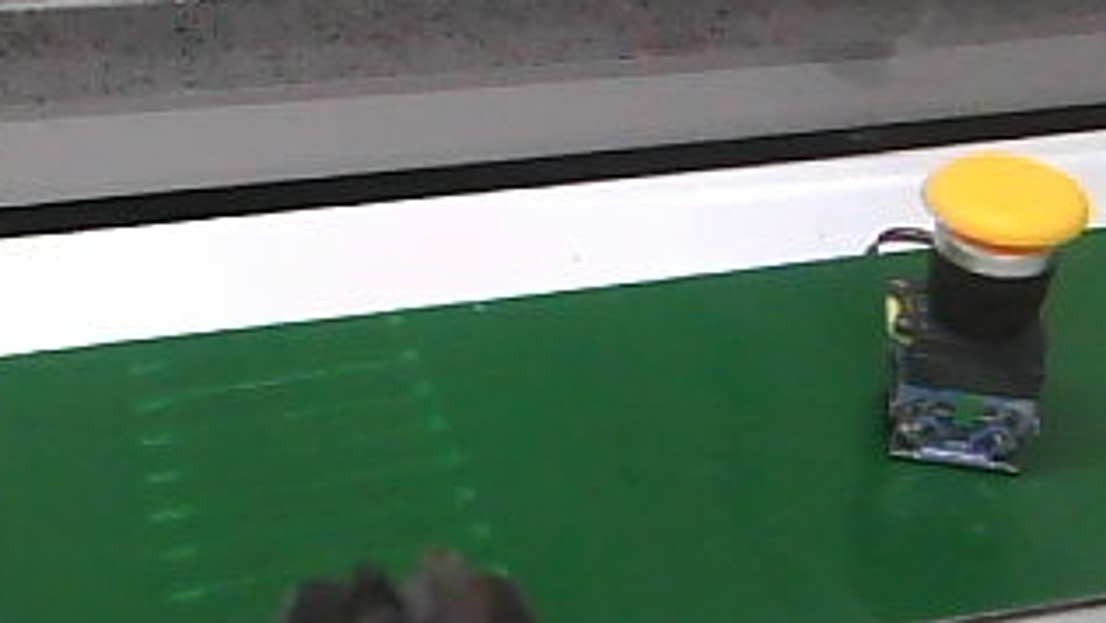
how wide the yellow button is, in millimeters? 38 mm or so.
